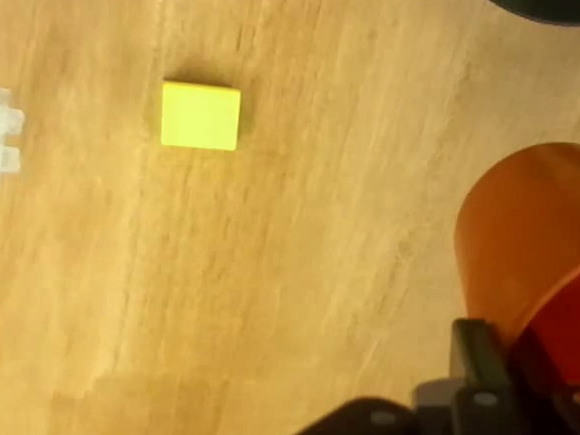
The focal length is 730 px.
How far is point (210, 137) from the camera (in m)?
0.337
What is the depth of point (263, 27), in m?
0.346
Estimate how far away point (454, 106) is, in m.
0.390
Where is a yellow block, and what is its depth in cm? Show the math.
Location: (198, 107)
Opposite edges: (162, 112), (237, 118)
Span in the image = sqrt((237 - 162)^2 + (118 - 112)^2) = 75 px
Physical span: about 3.3 cm
Depth = focal length * physical span / span in the image = 730 * 3.3 / 75 = 32.1 cm
